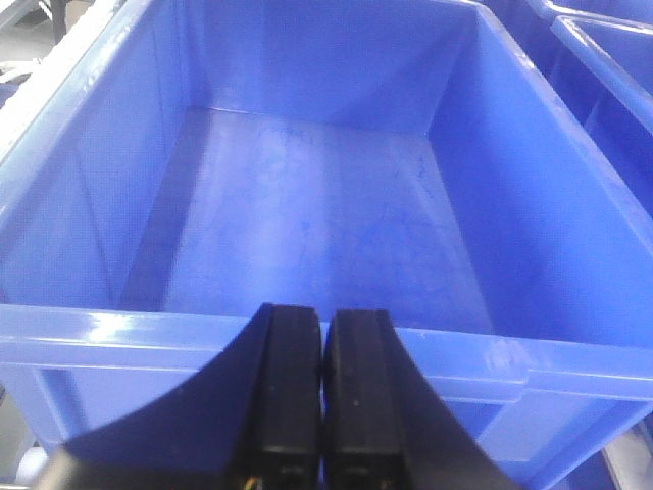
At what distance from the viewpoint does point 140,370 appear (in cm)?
19.2

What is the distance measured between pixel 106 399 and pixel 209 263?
0.21 m

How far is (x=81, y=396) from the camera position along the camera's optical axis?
228mm

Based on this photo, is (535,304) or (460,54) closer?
(535,304)

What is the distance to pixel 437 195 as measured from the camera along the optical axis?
0.56m

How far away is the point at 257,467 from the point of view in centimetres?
7.2

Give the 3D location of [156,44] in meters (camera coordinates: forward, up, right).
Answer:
(0.448, 0.157, -0.138)

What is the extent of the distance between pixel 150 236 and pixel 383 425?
0.41 m

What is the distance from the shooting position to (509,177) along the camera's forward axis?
43.4 cm

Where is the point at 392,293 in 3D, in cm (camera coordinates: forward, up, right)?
(44.4, -6.3, 6.9)

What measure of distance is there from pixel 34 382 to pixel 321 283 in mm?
262

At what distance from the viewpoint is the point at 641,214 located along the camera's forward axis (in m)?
0.30

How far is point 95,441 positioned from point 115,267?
0.34 meters

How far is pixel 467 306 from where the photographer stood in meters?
0.44

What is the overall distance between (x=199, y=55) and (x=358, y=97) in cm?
19.1

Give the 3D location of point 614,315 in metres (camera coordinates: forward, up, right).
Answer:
(0.296, -0.055, 0.175)

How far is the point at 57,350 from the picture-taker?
185mm

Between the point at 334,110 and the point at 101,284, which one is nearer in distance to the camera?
the point at 101,284

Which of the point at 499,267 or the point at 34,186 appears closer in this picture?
the point at 34,186

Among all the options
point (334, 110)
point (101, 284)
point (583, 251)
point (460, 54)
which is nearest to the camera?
point (583, 251)

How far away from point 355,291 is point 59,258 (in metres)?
0.24

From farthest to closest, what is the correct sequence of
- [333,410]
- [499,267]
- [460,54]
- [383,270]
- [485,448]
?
[460,54] → [383,270] → [499,267] → [485,448] → [333,410]

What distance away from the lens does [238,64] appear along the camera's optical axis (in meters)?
0.58
